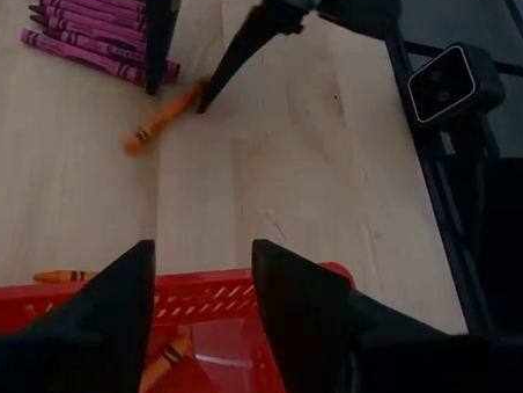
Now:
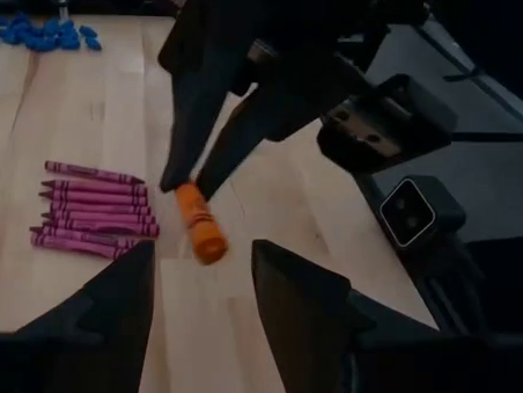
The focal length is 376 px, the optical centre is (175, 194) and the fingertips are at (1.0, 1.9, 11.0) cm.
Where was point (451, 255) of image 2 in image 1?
[473, 136]
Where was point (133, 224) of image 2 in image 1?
[137, 41]
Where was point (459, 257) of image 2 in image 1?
[482, 138]
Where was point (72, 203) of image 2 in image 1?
[66, 2]
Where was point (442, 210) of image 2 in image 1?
[483, 84]
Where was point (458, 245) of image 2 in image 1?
[486, 125]
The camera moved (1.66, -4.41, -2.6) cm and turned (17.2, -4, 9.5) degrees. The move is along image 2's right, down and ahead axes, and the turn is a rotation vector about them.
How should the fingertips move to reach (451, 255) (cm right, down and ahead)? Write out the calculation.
In image 1: (473, 136)
Lens distortion: small
Corrected for the turn = (473, 136) rotated by (-17.2, 4, -9.5) degrees = (506, 196)
Disparity in y = 196 − 255 = -59 px
Pixels from centre = 196 − 194 = 2 px
Depth = (focal length × move down − pixels from centre × move ahead) / disparity = (376 × (-4.41) − 2 × (-2.6)) / (-59) = (-1658.16 − (-5.2)) / (-59) = -1652.96 / (-59) = 28.0 cm
Right of the camera ≈ 20.8 cm
Down from the camera ≈ 4.6 cm
Offset = (right, down, depth) − fingertips = (20.8, 4.6, 28.0) − (1.0, 1.9, 11.0) = (19.8, 2.7, 17.0) cm
Between the fingers? no
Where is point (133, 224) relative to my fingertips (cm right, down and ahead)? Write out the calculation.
In image 1: (137, 41)
Lens distortion: small
Corrected for the turn = (137, 41) rotated by (-17.2, 4, -9.5) degrees = (151, 167)
Disparity in y = 167 − 224 = -57 px
Pixels from centre = 167 − 194 = -27 px
Depth = (focal length × move down − pixels from centre × move ahead) / disparity = (376 × (-4.41) − (-27) × (-2.6)) / (-57) = (-1658.16 − 70.2) / (-57) = -1728.36 / (-57) = 30.3 cm
Right of the camera = (x − centre x) × depth / focal length = (133 − 175) × 30.3 / 376 = -3.4 cm
Down from the camera = (y − centre y) × depth / focal length = (224 − 194) × 30.3 / 376 = 2.4 cm
Offset = (right, down, depth) − fingertips = (-3.4, 2.4, 30.3) − (1.0, 1.9, 11.0) = (-4.4, 0.5, 19.3) cm
Between the fingers? no
